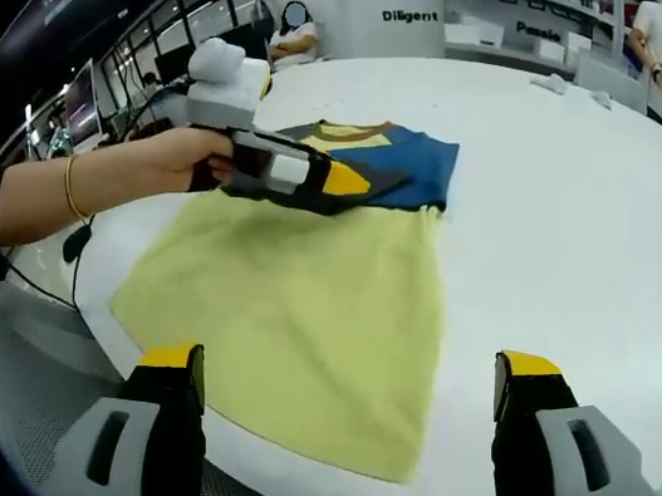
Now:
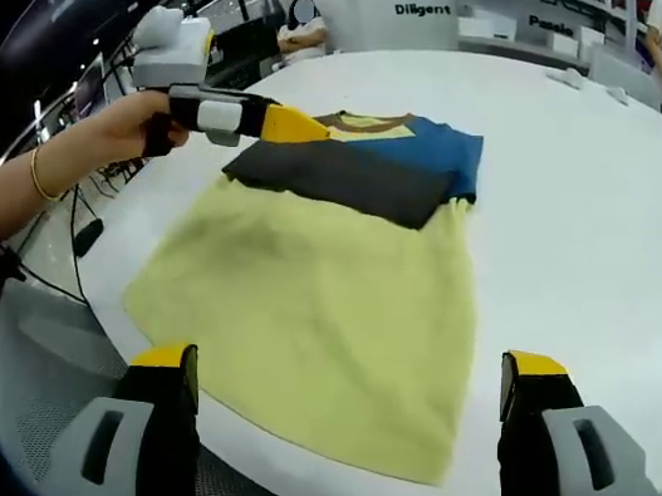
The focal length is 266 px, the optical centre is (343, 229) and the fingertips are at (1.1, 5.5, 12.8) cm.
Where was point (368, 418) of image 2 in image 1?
[338, 417]
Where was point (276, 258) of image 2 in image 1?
[253, 262]
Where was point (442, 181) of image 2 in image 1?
[414, 189]
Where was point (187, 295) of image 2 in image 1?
[171, 299]
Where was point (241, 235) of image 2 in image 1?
[222, 241]
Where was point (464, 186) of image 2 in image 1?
[434, 194]
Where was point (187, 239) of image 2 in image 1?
[172, 244]
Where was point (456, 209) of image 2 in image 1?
[426, 216]
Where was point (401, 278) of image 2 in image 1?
[369, 283]
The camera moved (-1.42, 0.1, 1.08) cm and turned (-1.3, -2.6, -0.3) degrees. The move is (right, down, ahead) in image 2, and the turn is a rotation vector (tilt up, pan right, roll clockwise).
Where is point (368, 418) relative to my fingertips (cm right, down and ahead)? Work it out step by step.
Match in image 1: (338, 417)
Lens distortion: too large to triangulate
Depth ≈ 13.6 cm
Right of the camera ≈ 1.6 cm
Down from the camera ≈ 11.9 cm
Offset = (right, down, depth) - fingertips = (1.6, 11.9, 13.6) - (1.1, 5.5, 12.8) = (0.5, 6.4, 0.8) cm
Between the fingers? no
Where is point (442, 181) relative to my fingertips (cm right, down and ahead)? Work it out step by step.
Match in image 1: (414, 189)
Lens distortion: too large to triangulate
Depth ≈ 26.3 cm
Right of the camera ≈ 10.4 cm
Down from the camera ≈ -5.1 cm
Offset = (right, down, depth) - fingertips = (10.4, -5.1, 26.3) - (1.1, 5.5, 12.8) = (9.3, -10.6, 13.5) cm
Between the fingers? no
